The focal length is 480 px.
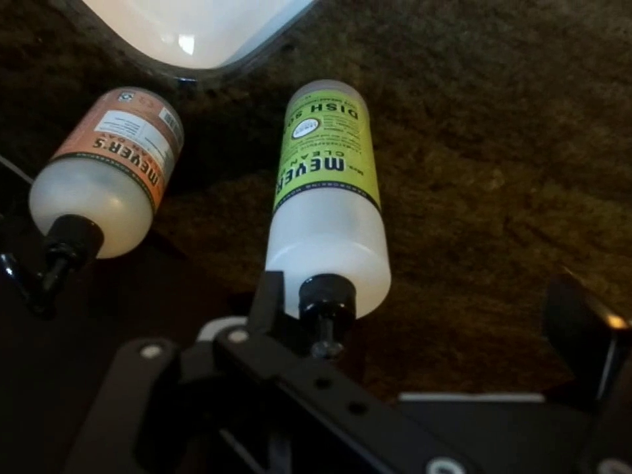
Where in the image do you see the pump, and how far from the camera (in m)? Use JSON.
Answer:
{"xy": [326, 297], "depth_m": 0.215}

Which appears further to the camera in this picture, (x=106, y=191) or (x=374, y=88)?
(x=374, y=88)

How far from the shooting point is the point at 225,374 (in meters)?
0.111

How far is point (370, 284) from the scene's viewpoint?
0.228m

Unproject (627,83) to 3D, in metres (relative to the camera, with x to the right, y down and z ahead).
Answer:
(0.224, -0.110, 0.345)

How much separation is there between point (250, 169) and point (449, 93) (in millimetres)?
166

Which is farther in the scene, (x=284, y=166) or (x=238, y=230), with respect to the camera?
(x=238, y=230)

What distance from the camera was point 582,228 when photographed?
1.430 feet

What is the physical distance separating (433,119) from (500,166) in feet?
0.243

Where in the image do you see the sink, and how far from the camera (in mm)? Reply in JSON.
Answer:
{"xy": [199, 33], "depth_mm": 350}

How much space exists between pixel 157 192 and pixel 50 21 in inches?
5.50

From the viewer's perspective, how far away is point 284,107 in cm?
36.2

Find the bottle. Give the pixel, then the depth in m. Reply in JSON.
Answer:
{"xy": [328, 155], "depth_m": 0.267}

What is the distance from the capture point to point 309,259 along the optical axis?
0.224m

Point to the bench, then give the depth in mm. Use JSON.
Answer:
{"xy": [522, 165], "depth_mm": 392}

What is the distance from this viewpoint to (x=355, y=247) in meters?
0.220

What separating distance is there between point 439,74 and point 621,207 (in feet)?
0.702

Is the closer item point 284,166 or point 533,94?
point 284,166

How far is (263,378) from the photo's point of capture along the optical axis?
9.6 cm

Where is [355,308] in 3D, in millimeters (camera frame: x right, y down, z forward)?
(18, 33, 219)

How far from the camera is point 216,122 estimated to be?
14.56 inches
